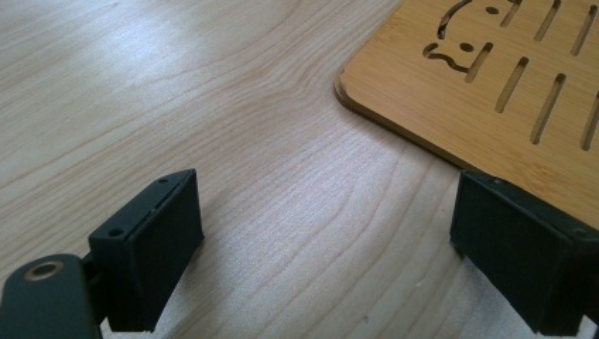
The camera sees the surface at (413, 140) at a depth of 11.6 centimeters.
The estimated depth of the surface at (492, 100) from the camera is 11.7 centimeters.
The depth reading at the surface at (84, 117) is 12.2 centimeters.
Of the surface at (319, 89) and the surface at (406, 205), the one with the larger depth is the surface at (319, 89).
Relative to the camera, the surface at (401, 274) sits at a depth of 9.5 centimeters.
